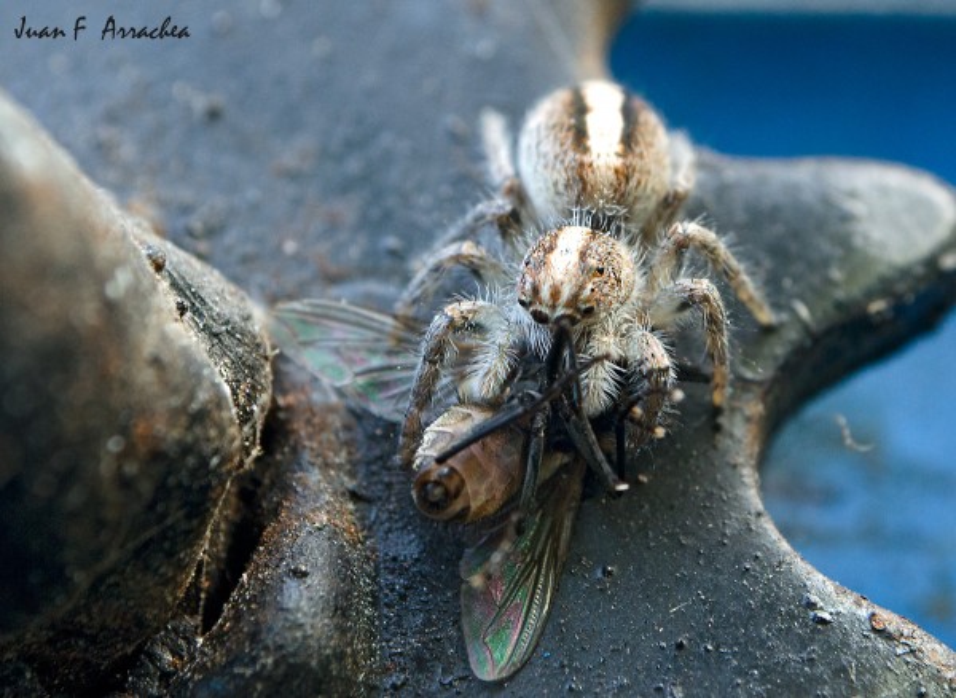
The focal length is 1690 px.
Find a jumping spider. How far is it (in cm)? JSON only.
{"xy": [579, 263], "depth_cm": 4.2}
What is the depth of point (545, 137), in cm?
4.8
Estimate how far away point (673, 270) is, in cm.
4.6
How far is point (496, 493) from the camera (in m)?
0.040
